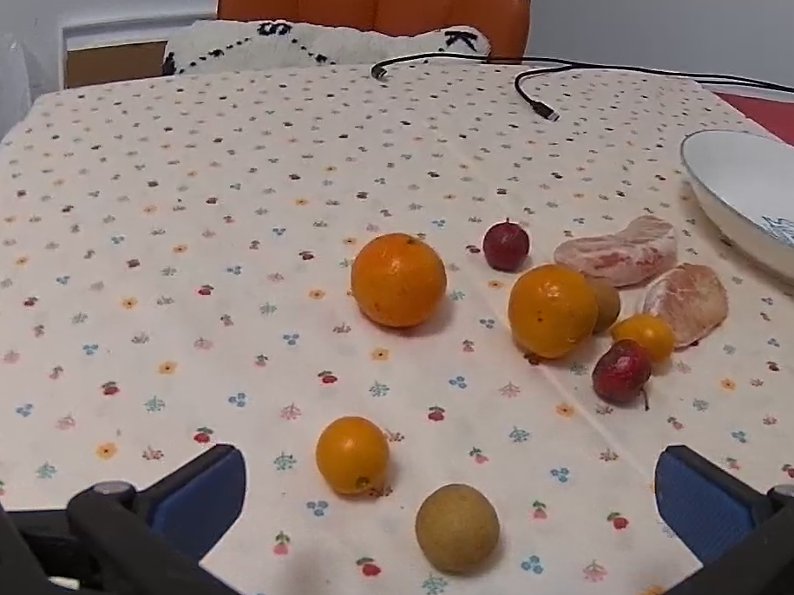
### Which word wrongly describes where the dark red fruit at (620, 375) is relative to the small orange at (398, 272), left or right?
left

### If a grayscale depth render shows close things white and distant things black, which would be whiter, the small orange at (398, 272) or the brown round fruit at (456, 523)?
the brown round fruit

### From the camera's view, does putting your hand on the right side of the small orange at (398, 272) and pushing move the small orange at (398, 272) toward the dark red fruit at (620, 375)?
no

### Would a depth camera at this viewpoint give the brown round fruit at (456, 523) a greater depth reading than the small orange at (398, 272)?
no

